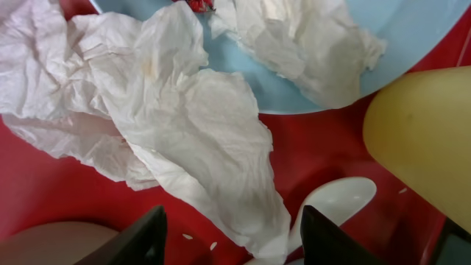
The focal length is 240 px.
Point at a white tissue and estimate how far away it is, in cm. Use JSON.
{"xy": [112, 101], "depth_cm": 8.2}
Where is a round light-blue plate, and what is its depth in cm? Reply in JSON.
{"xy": [413, 23], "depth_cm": 11.7}
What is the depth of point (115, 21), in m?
0.085
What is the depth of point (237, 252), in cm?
15.4
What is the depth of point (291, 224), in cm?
15.2
